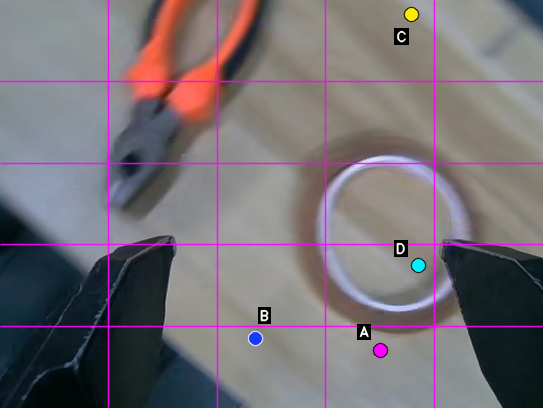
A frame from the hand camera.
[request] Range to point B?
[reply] 19.1 centimetres.
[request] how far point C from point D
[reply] 14.9 centimetres.
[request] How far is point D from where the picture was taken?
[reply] 21.1 centimetres.
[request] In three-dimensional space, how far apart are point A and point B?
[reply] 6.2 centimetres.
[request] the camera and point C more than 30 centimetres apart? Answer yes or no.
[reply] No.
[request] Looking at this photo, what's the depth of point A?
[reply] 20.2 centimetres.
